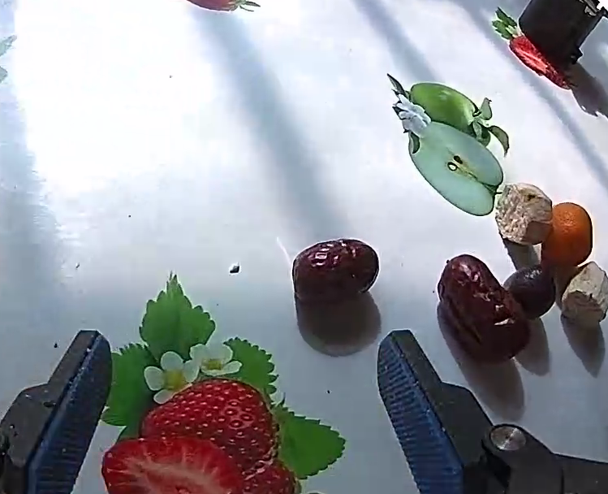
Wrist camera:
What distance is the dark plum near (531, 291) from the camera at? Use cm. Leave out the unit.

18.5

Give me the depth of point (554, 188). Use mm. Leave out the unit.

259

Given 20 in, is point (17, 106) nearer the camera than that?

Yep.

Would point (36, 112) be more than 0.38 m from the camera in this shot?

Nope.

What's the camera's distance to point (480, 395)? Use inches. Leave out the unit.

7.0

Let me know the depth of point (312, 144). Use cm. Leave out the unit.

21.3

